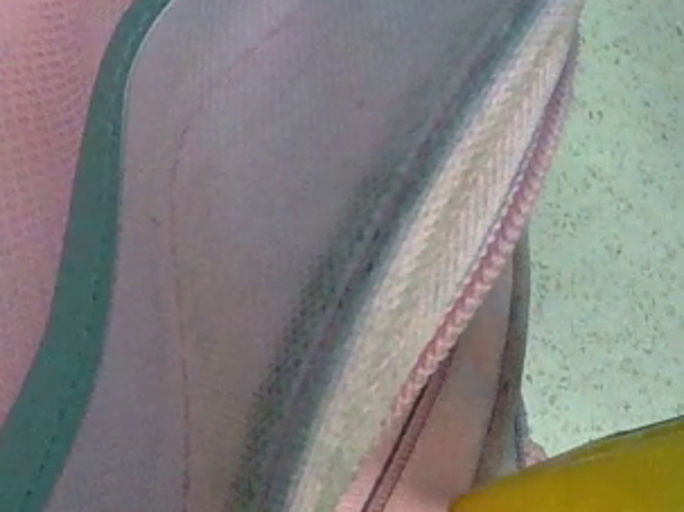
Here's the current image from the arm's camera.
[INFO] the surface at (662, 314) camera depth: 41.4 centimeters.
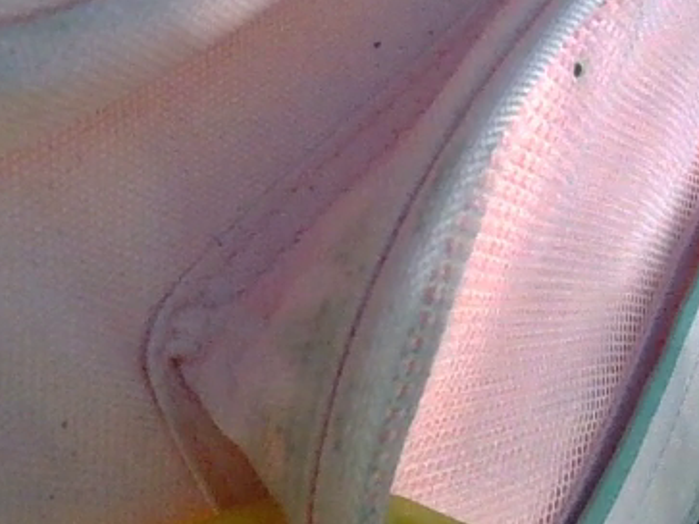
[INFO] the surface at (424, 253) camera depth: 7.6 centimeters.
